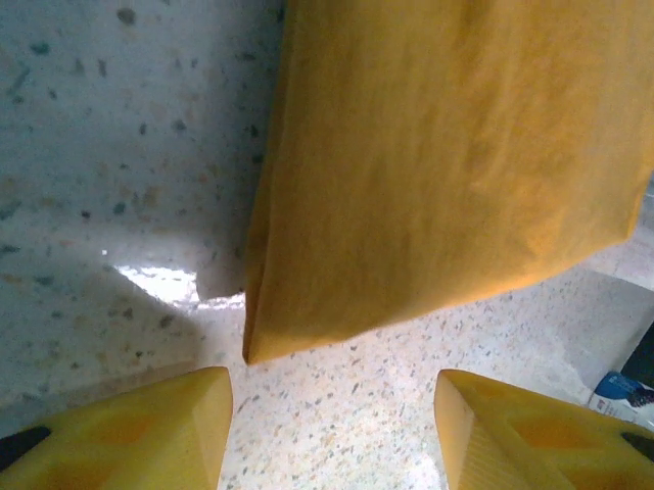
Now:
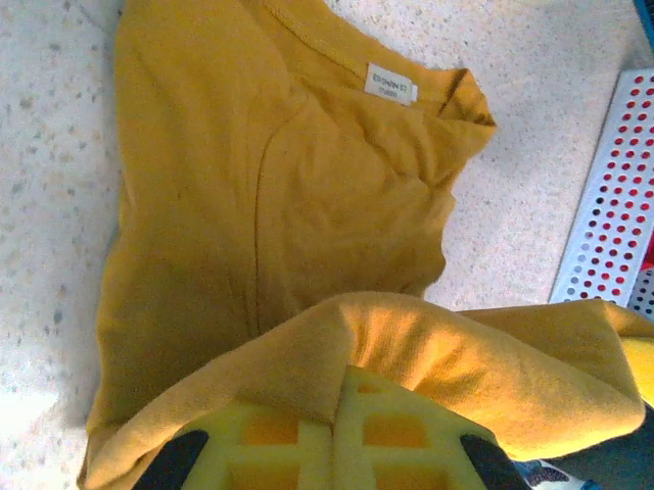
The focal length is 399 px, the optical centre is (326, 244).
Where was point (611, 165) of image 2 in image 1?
out of view
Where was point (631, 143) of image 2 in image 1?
out of view
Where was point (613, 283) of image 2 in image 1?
out of view
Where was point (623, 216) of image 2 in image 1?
out of view
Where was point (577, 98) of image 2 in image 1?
out of view
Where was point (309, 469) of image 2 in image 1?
on the gripper
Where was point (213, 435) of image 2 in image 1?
on the gripper
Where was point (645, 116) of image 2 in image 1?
out of view
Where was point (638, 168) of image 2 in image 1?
out of view
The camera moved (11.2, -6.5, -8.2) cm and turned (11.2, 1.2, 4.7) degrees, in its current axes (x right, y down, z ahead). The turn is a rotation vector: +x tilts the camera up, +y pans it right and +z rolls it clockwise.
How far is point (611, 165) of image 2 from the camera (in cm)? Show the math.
In image 1: out of view, so can't triangulate
Depth by eye ≈ 48.0 cm
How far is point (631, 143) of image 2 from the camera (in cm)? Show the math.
In image 1: out of view, so can't triangulate
Depth by eye ≈ 46.7 cm
